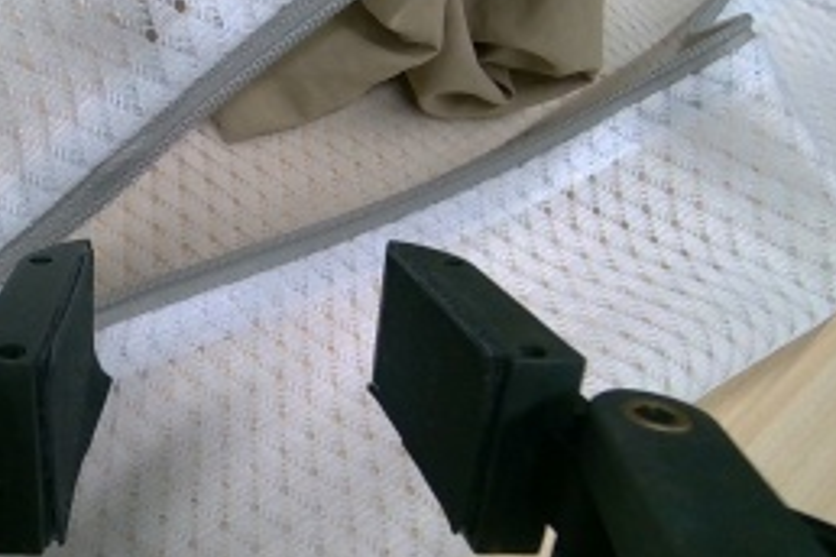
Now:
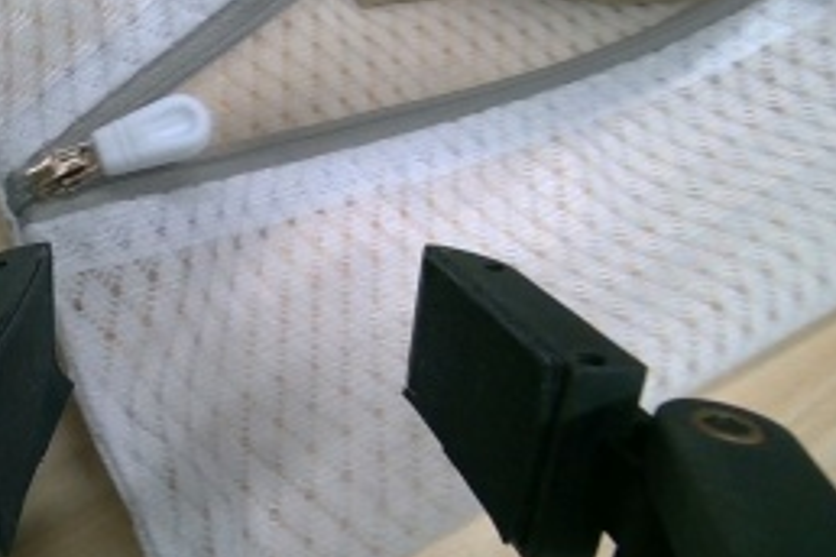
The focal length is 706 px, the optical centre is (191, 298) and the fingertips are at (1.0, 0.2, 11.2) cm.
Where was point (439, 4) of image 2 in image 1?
[300, 134]
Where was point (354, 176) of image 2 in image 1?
[232, 311]
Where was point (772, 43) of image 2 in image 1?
[622, 159]
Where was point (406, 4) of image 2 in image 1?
[269, 136]
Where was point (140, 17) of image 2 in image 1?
[1, 199]
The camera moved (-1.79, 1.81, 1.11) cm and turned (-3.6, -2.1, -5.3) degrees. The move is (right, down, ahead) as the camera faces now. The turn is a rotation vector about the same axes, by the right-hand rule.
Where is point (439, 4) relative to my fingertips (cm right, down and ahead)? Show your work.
Same point in image 1: (300, 134)
Lens distortion: small
Corrected for the turn = (300, 134) rotated by (3.6, 2.1, 5.3) degrees = (346, 98)
Parallax in y = 98 − 4 = 94 px
Pixels from centre = 98 − 298 = -200 px
Depth = (focal length × move down − pixels from centre × move ahead) / parallax = (706 × 1.81 − (-200) × 1.11) / 94 = (1277.86 − (-222)) / 94 = 1499.86 / 94 = 16.0 cm
Right of the camera = (x − centre x) × depth / focal length = (439 − 191) × 16.0 / 706 = 5.6 cm
Down from the camera = (y − centre y) × depth / focal length = (4 − 298) × 16.0 / 706 = -6.7 cm
Offset = (right, down, depth) − fingertips = (5.6, -6.7, 16.0) − (1.0, 0.2, 11.2) = (4.6, -6.9, 4.8) cm
Between the fingers? no
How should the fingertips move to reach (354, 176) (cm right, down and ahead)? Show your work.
Same point in image 1: (232, 311)
Lens distortion: small
Corrected for the turn = (232, 311) rotated by (3.6, 2.1, 5.3) degrees = (259, 272)
Parallax in y = 272 − 176 = 96 px
Pixels from centre = 272 − 298 = -26 px
Depth = (focal length × move down − pixels from centre × move ahead) / parallax = (706 × 1.81 − (-26) × 1.11) / 96 = (1277.86 − (-28.86)) / 96 = 1306.72 / 96 = 13.6 cm
Right of the camera = (x − centre x) × depth / focal length = (354 − 191) × 13.6 / 706 = 3.1 cm
Down from the camera = (y − centre y) × depth / focal length = (176 − 298) × 13.6 / 706 = -2.4 cm
Offset = (right, down, depth) − fingertips = (3.1, -2.4, 13.6) − (1.0, 0.2, 11.2) = (2.1, -2.6, 2.4) cm
Between the fingers? no
